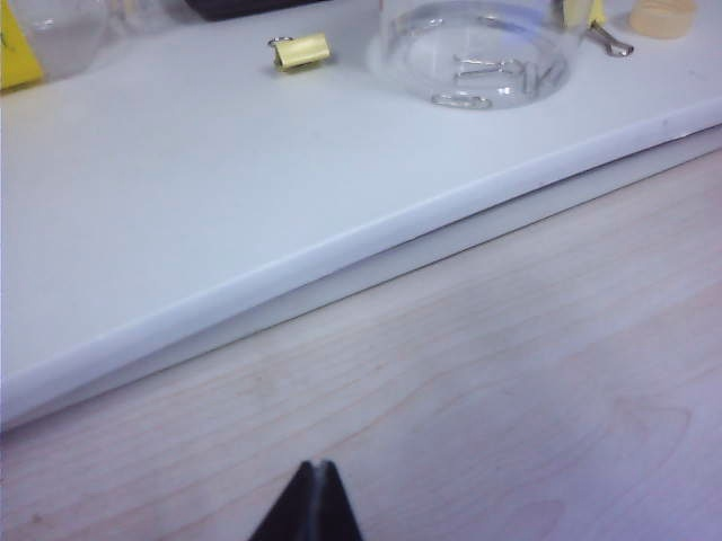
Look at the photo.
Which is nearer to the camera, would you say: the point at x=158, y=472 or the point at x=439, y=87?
point at x=158, y=472

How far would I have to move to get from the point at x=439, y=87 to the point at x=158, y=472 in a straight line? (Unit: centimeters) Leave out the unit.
20.7

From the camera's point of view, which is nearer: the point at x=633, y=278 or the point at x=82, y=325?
point at x=82, y=325

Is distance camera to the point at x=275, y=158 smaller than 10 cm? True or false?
False.

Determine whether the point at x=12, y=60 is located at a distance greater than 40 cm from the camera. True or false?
False.

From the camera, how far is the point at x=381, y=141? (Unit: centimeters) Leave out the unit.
22.4

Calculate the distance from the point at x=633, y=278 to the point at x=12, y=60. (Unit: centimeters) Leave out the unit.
31.0

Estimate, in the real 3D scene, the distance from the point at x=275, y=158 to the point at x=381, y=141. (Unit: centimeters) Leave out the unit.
4.7

